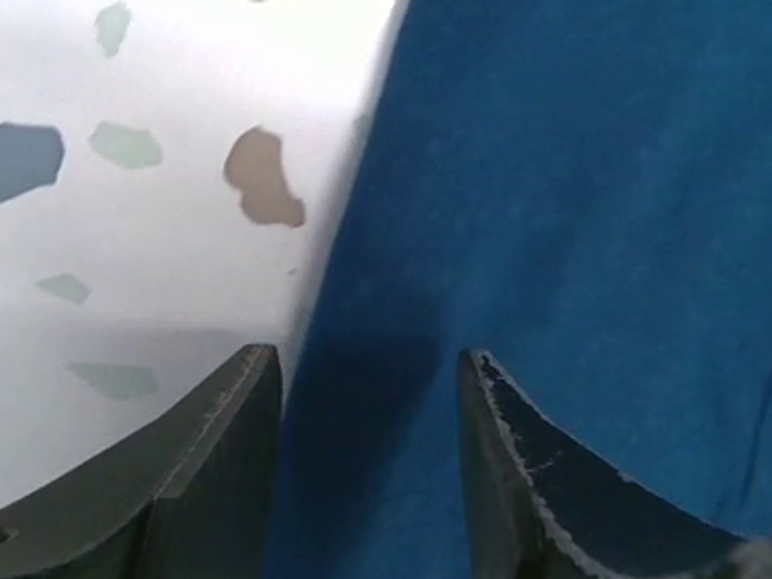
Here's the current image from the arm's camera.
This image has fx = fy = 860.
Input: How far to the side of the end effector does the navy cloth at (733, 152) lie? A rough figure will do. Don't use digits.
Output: Right by eight centimetres
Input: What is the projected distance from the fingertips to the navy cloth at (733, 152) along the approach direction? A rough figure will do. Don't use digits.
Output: Five centimetres
